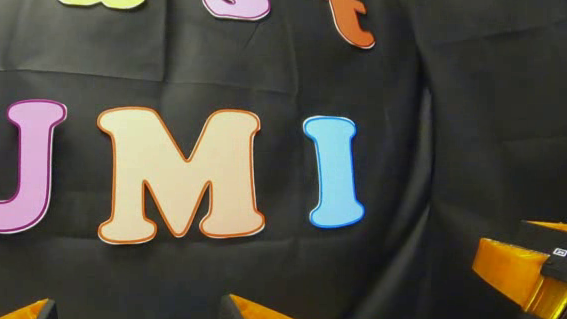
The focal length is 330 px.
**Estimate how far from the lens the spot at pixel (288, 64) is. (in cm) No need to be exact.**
Around 76 centimeters.

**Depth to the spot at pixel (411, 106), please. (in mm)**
Around 873 millimeters.

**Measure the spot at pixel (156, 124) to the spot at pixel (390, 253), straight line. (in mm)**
Around 691 millimeters.

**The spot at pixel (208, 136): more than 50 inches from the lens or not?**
No.

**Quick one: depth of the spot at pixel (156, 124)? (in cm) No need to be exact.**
Around 58 centimeters.

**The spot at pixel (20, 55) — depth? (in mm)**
Around 477 millimeters.

